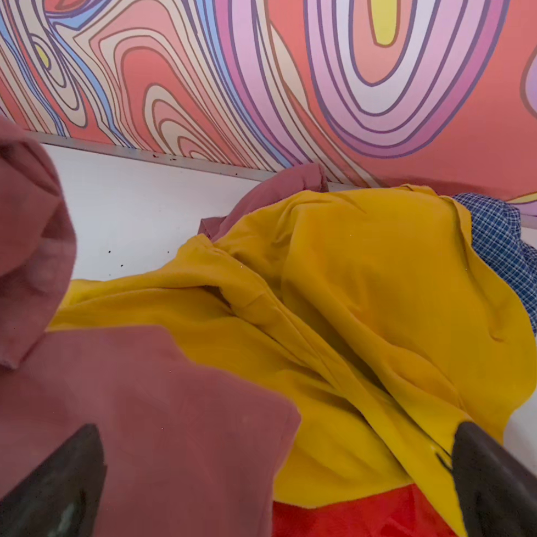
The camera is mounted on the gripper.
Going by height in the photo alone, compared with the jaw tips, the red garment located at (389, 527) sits lower.
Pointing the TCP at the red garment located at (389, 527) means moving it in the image down.
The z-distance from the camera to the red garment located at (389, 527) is 250mm.
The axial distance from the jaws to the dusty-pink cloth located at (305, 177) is 340mm.
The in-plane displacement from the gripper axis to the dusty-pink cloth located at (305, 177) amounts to 42mm to the right and 49mm down.
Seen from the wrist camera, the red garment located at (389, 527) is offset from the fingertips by 82mm to the right.
